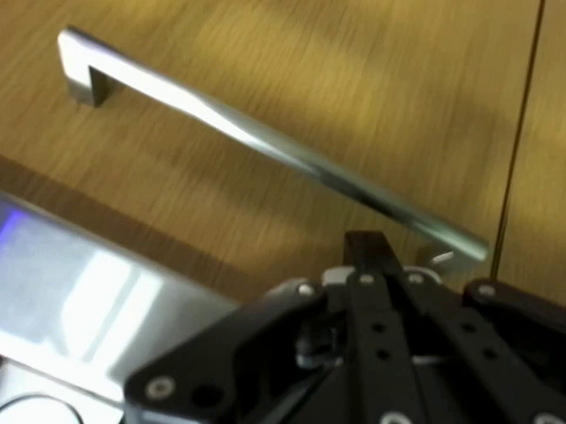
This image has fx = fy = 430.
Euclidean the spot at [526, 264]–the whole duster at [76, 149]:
No whole duster in view.
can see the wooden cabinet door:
Yes.
